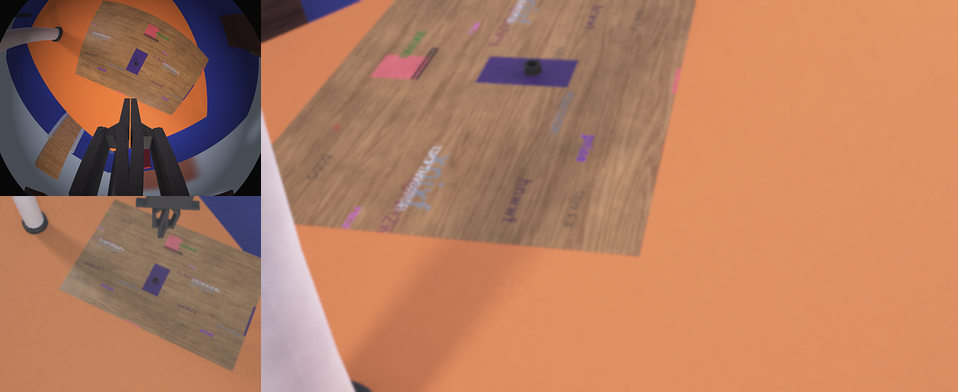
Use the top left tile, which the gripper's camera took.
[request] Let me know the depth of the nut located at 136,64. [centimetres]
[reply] 35.8 cm
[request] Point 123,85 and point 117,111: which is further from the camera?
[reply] point 117,111
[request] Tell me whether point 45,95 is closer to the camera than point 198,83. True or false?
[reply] false
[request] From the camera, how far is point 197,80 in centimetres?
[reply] 37.7 cm
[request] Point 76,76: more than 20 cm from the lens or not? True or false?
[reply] true
